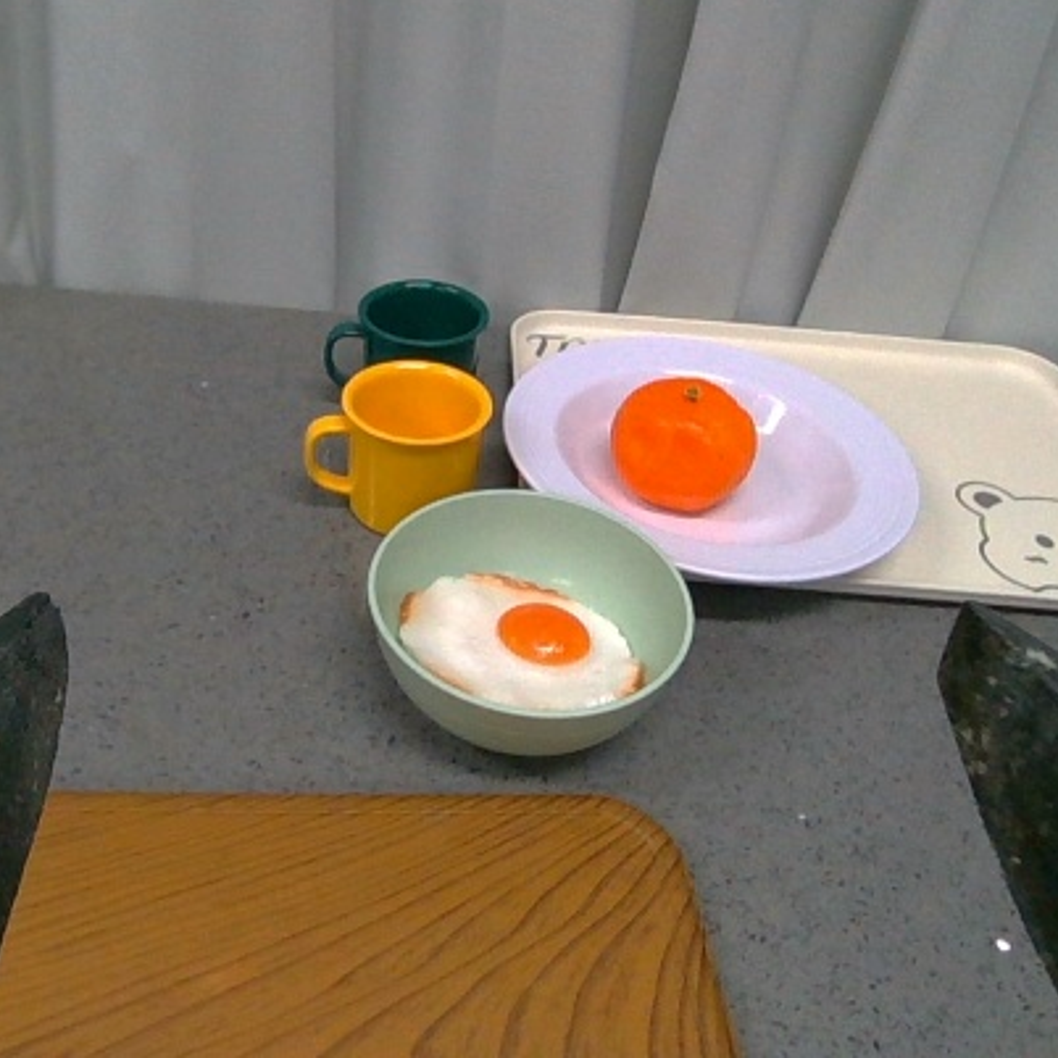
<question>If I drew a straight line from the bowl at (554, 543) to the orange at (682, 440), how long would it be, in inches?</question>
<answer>4.2 inches</answer>
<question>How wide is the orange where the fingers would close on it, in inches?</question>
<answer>3.0 inches</answer>
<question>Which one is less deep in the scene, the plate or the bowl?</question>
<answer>the bowl</answer>
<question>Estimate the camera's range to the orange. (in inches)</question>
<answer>21.7 inches</answer>
